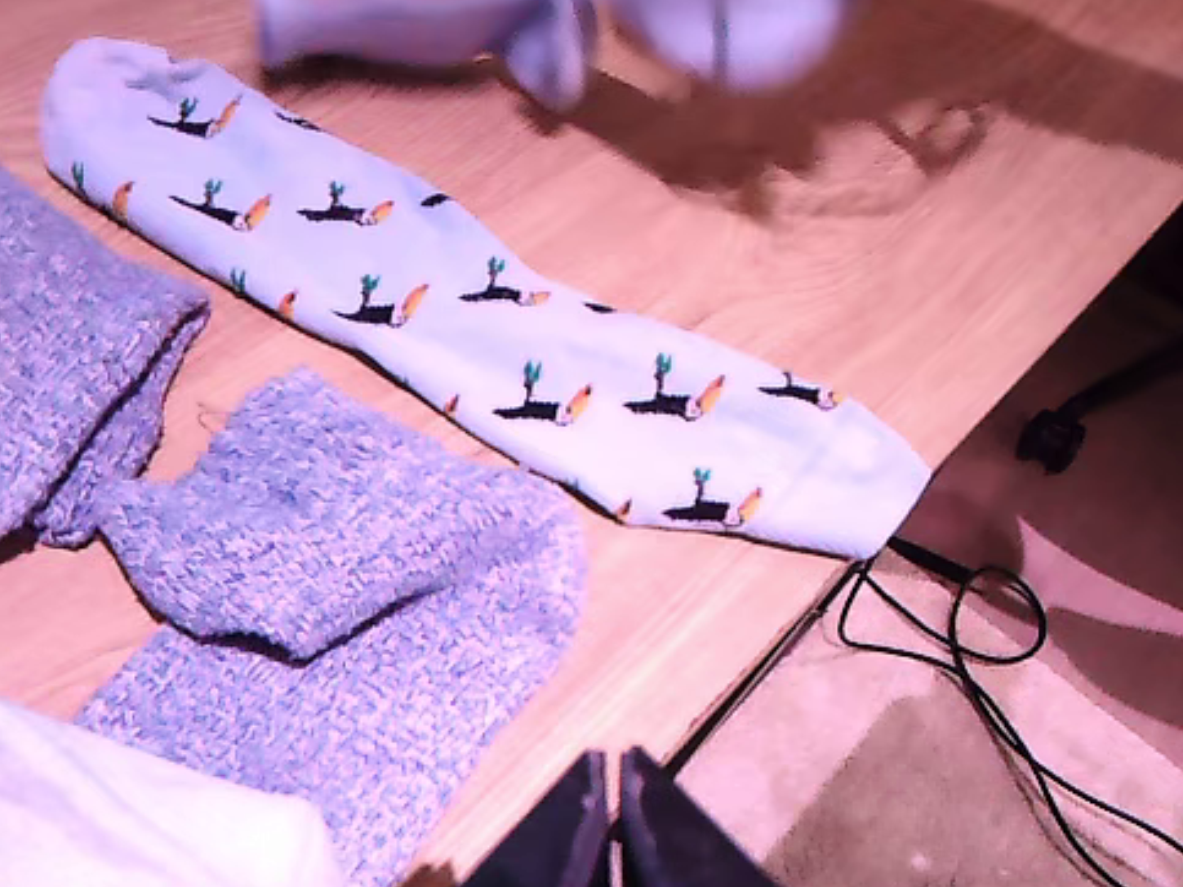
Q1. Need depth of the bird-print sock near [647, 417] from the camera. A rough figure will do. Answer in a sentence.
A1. The z-distance from the camera to the bird-print sock near [647, 417] is 34 centimeters.

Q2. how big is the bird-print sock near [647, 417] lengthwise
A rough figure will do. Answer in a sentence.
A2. The maximum extent of the bird-print sock near [647, 417] is roughly 30 centimeters.

